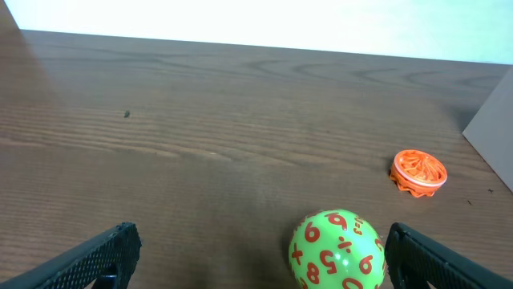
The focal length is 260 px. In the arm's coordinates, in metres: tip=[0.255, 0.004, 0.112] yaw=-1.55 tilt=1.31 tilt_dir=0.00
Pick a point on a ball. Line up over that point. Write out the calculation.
Ball: at (337, 250)
Where the gripper would land: below the image
Offset right in the image ~ 0.053 m
Offset up in the image ~ 0.027 m
Image right, in the arm's axes = (cos(yaw), sin(yaw)) = (cos(-1.55), sin(-1.55)) = (0.021, -1.000)
Image up, in the arm's axes = (-sin(yaw), cos(yaw)) = (1.000, 0.021)
Move = offset right * image right + offset up * image up = 0.053 * (0.021, -1.000) + 0.027 * (1.000, 0.021) = (0.028, -0.052) m
Goal = tip + move = (0.255, 0.004) + (0.028, -0.052) = (0.283, -0.048) m
Distance to move = sqrt(0.028**2 + (-0.052)**2) = 0.059 m
Lined up before the move (within 0.02 m)? 0.059 >= 0.02, so no
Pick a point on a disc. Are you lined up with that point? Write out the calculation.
Disc: at (418, 170)
Where the gripper would land: below the image
Offset right in the image ~ 0.173 m
Offset up in the image ~ 0.134 m
Image right, in the arm's axes = (cos(yaw), sin(yaw)) = (cos(-1.55), sin(-1.55)) = (0.021, -1.000)
Image up, in the arm's axes = (-sin(yaw), cos(yaw)) = (1.000, 0.021)
Move = offset right * image right + offset up * image up = 0.173 * (0.021, -1.000) + 0.134 * (1.000, 0.021) = (0.138, -0.170) m
Goal = tip + move = (0.255, 0.004) + (0.138, -0.170) = (0.393, -0.166) m
Distance to move = sqrt(0.138**2 + (-0.170)**2) = 0.219 m
Lined up (within 0.02 m)? 0.219 >= 0.02, so no
